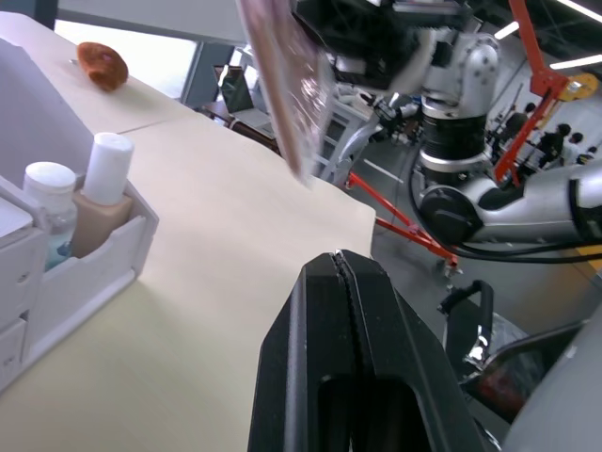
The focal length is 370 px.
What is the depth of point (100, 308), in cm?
26.6
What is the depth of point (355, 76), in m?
0.266
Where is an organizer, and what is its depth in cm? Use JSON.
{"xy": [47, 305], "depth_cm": 20.8}
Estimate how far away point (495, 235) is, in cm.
37.7
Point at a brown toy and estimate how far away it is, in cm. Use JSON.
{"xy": [103, 65], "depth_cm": 57.8}
